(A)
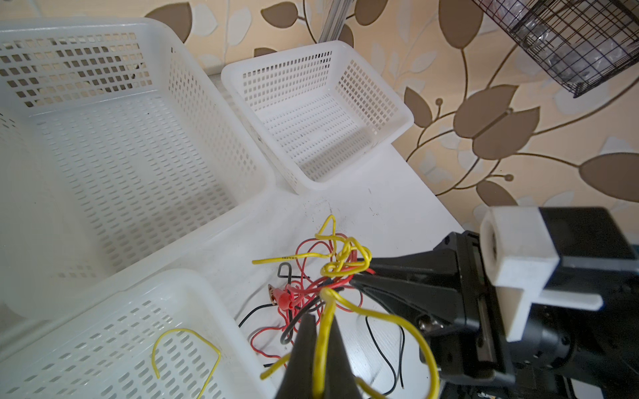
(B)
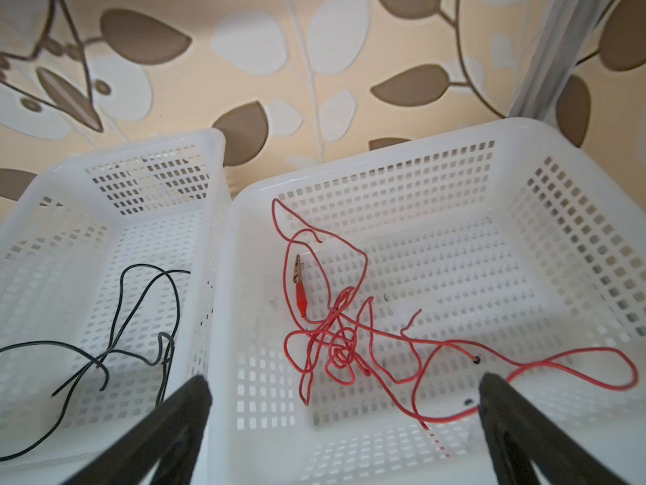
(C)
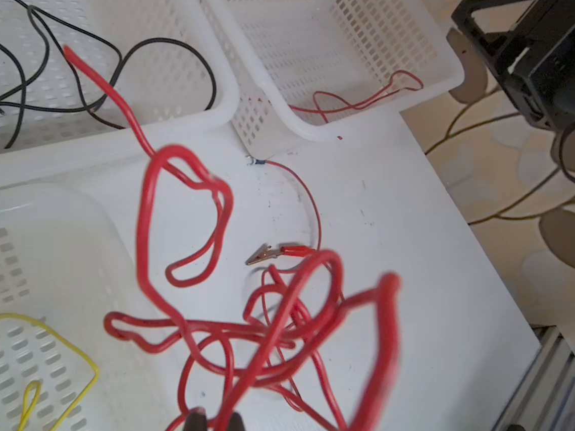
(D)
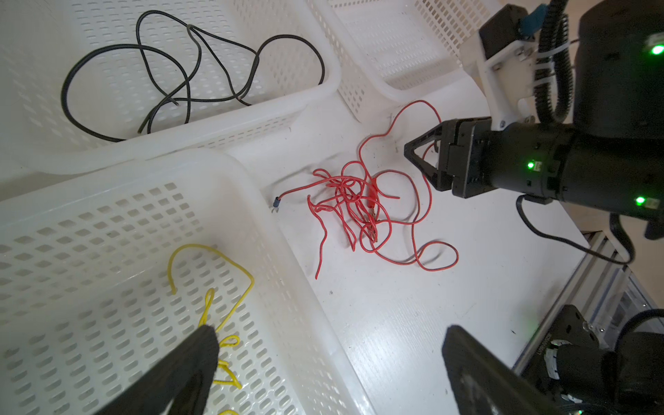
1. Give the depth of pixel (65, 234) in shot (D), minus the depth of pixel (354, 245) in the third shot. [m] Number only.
-0.285
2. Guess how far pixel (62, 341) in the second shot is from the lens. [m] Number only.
0.362
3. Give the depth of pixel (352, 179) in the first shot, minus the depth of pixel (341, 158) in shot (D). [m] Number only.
0.169
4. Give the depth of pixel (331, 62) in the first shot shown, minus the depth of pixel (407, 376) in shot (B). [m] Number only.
0.281
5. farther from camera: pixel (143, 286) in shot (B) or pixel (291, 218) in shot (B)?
pixel (143, 286) in shot (B)
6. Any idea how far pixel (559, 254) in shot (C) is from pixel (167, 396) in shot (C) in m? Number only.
0.634
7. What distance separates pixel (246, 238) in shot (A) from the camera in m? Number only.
0.371
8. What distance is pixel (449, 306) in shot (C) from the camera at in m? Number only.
0.495
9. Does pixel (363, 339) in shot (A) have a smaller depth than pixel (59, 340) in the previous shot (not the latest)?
no
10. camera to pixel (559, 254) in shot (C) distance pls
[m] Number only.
0.602
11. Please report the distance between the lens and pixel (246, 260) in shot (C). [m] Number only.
0.342
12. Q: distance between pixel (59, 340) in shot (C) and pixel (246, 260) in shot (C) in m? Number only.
0.183
